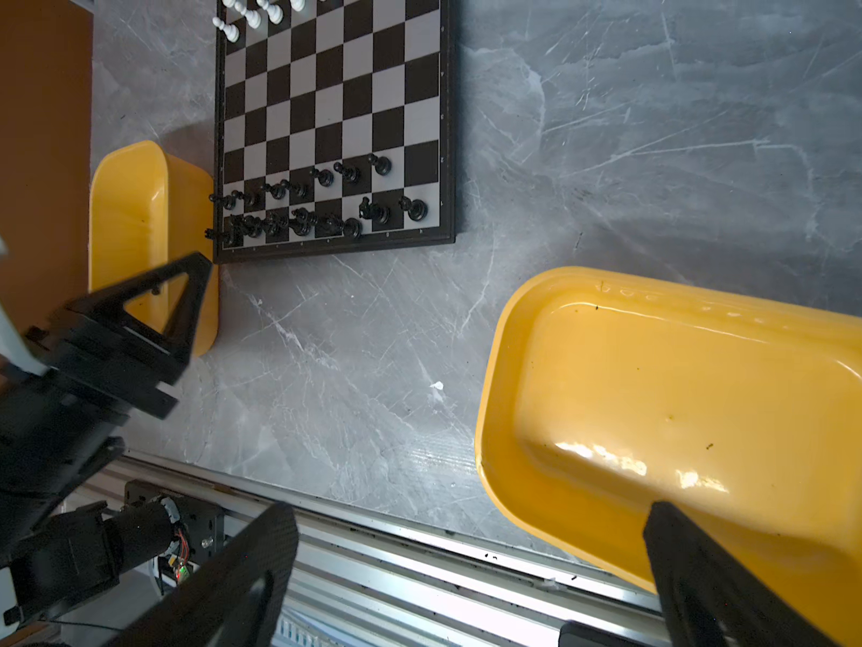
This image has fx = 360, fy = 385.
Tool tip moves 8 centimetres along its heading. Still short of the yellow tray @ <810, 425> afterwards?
Yes

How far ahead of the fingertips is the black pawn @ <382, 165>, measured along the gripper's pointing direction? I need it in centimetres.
29.4

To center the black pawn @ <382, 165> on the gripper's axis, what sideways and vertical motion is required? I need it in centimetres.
left 7.6, then up 5.1

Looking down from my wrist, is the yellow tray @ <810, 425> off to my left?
No

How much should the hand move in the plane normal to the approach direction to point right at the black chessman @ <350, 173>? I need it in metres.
left 0.111, then up 0.042

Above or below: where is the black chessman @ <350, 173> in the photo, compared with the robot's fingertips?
Above

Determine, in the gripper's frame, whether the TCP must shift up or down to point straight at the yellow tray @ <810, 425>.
down

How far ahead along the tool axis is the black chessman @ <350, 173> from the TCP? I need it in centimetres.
30.9

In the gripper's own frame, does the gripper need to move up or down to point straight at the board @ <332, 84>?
up

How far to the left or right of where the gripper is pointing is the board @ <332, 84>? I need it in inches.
left 5.2

